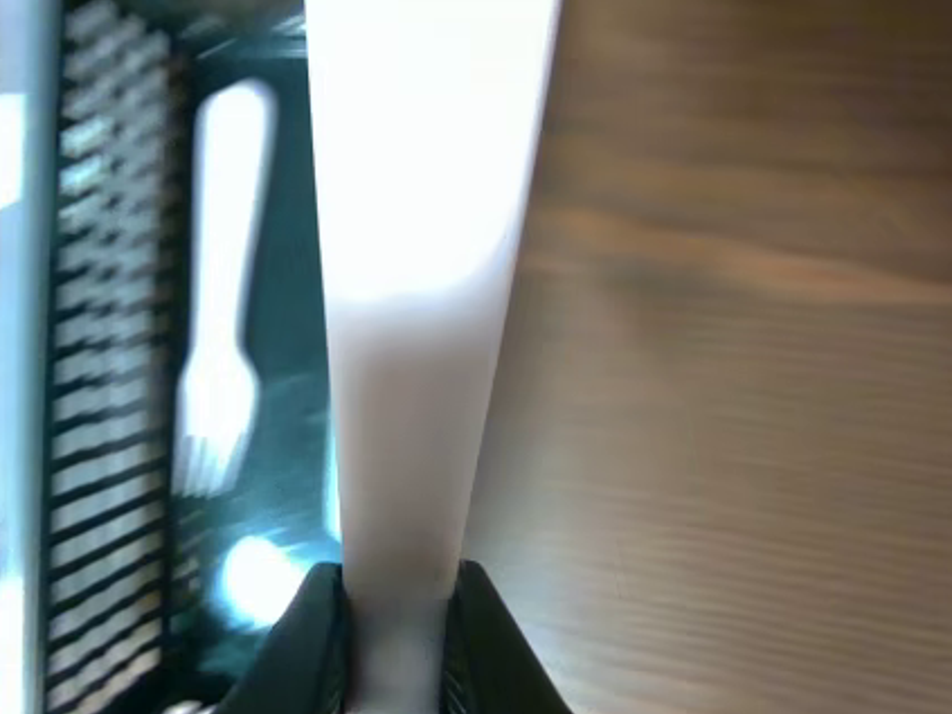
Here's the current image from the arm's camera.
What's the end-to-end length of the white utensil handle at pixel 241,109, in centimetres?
10.1 cm

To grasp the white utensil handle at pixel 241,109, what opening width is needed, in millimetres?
25 mm

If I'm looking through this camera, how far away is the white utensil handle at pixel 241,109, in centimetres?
28.1 cm

